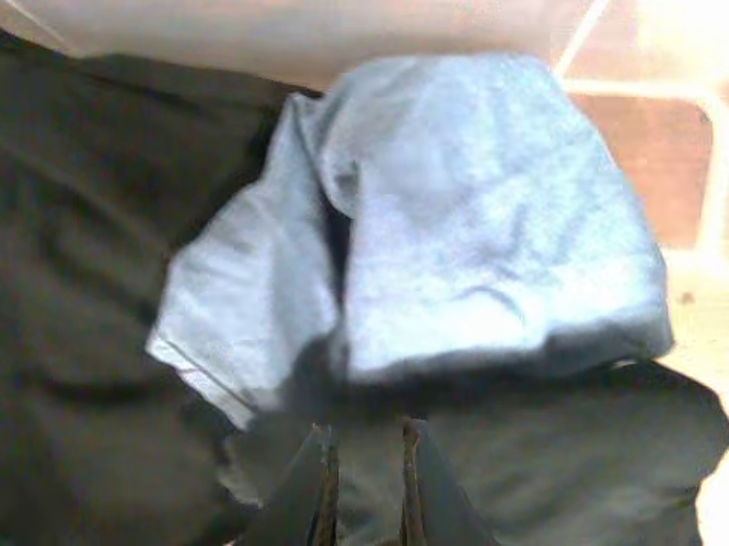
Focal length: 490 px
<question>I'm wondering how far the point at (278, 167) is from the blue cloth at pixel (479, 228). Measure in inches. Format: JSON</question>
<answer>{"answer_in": 2.9}</answer>
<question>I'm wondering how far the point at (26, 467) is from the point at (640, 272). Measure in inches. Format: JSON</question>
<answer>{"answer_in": 10.0}</answer>
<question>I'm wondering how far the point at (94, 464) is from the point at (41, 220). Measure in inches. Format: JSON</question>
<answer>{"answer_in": 4.1}</answer>
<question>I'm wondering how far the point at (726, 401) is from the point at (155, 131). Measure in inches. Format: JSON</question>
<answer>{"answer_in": 10.6}</answer>
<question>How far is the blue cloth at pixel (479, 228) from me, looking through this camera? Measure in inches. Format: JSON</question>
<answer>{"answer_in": 6.5}</answer>
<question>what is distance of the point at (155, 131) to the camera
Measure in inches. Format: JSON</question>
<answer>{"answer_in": 7.3}</answer>
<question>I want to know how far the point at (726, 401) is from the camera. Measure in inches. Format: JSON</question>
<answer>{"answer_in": 8.7}</answer>
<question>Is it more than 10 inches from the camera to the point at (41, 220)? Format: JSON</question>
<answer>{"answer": false}</answer>
